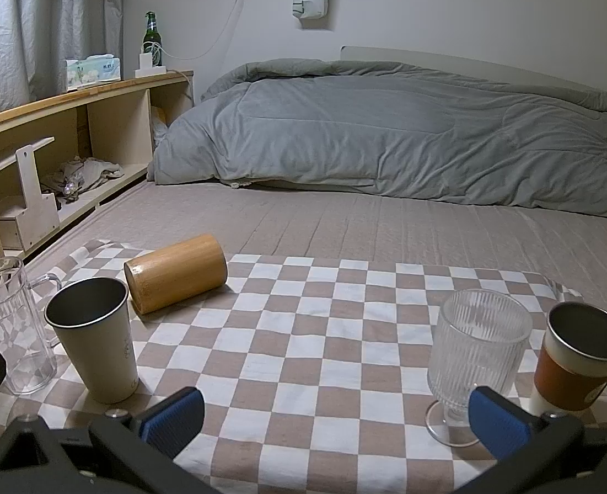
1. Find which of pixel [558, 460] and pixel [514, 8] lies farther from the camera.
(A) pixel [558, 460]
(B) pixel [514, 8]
B
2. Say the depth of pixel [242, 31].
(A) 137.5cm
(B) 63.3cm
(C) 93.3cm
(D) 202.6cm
A
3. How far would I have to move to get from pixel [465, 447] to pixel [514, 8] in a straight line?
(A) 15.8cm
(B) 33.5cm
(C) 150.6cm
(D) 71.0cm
C
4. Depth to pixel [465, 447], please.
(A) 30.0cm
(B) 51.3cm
A
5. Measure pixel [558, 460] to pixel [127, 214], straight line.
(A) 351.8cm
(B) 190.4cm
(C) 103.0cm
C
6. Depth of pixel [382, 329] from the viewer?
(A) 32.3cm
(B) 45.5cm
B
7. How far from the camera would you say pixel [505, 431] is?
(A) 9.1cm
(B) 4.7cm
A
